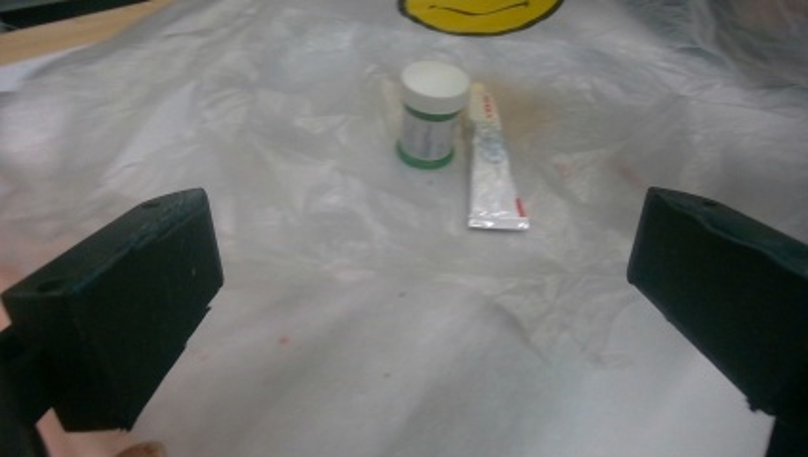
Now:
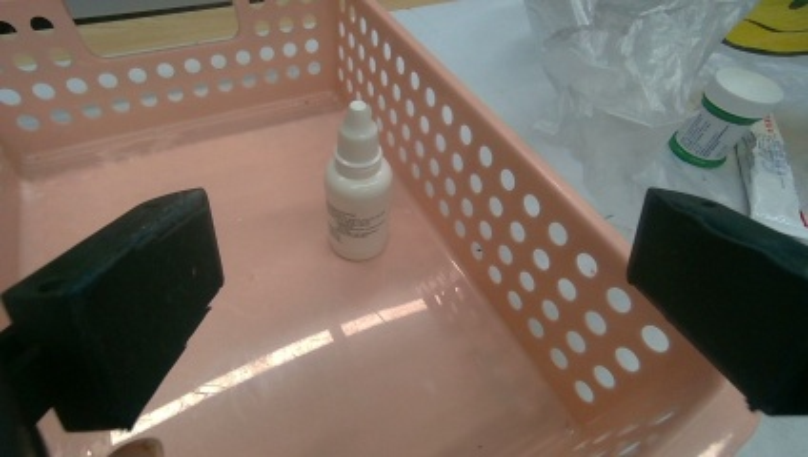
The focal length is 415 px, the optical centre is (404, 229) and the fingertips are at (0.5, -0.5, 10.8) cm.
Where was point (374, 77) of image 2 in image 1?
out of view
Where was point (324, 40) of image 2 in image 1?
out of view
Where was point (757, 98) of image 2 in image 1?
[443, 92]
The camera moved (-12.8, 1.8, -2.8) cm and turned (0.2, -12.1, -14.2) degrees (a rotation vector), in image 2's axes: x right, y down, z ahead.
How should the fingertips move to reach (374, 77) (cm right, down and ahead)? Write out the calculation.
Same point in image 1: out of view, so can't triangulate
Depth ≈ 23.9 cm
Right of the camera = (x − centre x) × depth / focal length = (374 − 404) × 23.9 / 415 = -1.7 cm
Down from the camera = (y − centre y) × depth / focal length = (77 − 229) × 23.9 / 415 = -8.8 cm
From the fingertips = (right, down, depth) − fingertips = (-1.7, -8.8, 23.9) − (0.5, -0.5, 10.8) = (-2.2, -8.3, 13.1) cm
Would the fingertips close on that exact spot? no
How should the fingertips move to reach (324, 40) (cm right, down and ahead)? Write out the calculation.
Same point in image 1: out of view, so can't triangulate
Depth ≈ 27.3 cm
Right of the camera = (x − centre x) × depth / focal length = (324 − 404) × 27.3 / 415 = -5.3 cm
Down from the camera = (y − centre y) × depth / focal length = (40 − 229) × 27.3 / 415 = -12.4 cm
From the fingertips = (right, down, depth) − fingertips = (-5.3, -12.4, 27.3) − (0.5, -0.5, 10.8) = (-5.8, -11.9, 16.5) cm
Would the fingertips close on that exact spot? no
